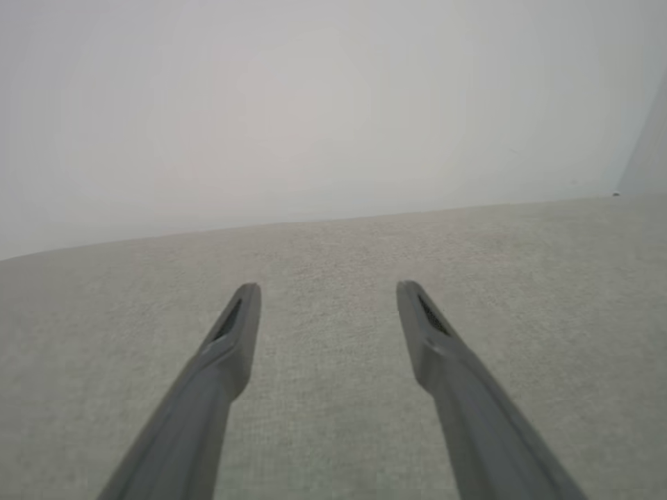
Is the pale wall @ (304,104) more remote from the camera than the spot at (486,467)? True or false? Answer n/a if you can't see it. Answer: true
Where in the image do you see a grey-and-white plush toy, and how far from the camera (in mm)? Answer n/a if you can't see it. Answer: n/a
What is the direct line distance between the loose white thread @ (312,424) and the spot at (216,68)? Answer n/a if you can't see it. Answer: n/a
